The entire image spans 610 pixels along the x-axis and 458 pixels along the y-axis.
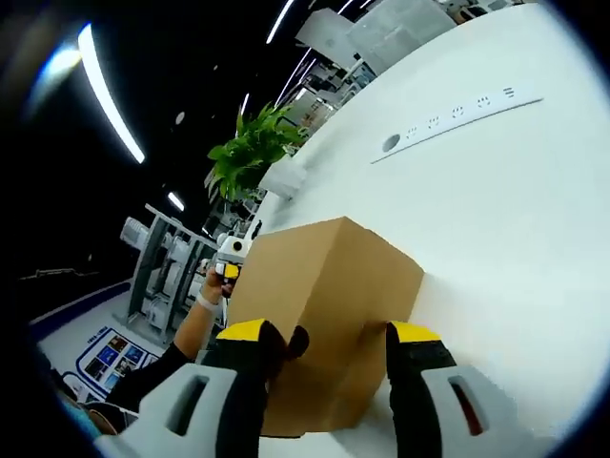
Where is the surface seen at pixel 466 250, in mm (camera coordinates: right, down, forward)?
(115, 14, 126)

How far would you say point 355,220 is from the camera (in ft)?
0.948

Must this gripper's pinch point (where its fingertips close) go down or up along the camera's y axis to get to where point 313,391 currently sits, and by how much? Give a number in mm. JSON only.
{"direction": "down", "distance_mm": 39}

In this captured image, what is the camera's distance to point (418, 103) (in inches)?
10.83

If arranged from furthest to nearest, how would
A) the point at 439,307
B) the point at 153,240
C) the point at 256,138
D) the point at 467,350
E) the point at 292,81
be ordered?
the point at 292,81
the point at 153,240
the point at 256,138
the point at 439,307
the point at 467,350

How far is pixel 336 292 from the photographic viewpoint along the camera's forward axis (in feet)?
0.342

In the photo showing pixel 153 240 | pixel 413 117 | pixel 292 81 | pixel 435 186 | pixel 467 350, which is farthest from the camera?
pixel 292 81

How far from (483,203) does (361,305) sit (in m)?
0.131

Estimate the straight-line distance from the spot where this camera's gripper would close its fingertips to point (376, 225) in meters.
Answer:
0.144

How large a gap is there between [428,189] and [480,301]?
0.131 meters

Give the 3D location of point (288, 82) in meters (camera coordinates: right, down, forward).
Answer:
(-0.867, -4.197, 4.445)

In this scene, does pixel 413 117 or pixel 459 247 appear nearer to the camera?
pixel 459 247

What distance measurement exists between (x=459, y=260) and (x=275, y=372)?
0.148 metres

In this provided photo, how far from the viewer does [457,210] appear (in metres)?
0.148

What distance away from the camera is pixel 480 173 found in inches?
5.32

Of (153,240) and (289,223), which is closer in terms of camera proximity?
(289,223)

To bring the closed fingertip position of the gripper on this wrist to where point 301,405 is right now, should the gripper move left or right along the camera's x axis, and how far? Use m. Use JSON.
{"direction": "left", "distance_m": 0.022}

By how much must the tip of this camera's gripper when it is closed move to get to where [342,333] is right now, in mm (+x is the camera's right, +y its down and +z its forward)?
(2, 2, -24)

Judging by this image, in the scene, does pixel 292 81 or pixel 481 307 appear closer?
pixel 481 307

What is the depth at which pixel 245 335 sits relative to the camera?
0.084m

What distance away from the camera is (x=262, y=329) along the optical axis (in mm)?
92

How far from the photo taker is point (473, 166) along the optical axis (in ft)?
0.476

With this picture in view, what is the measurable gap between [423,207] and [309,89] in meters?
5.789

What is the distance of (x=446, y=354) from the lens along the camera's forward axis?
0.209ft

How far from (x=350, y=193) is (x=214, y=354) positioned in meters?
0.322

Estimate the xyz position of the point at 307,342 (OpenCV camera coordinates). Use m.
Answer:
(-0.006, 0.057, 0.094)

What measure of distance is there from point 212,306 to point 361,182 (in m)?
0.503
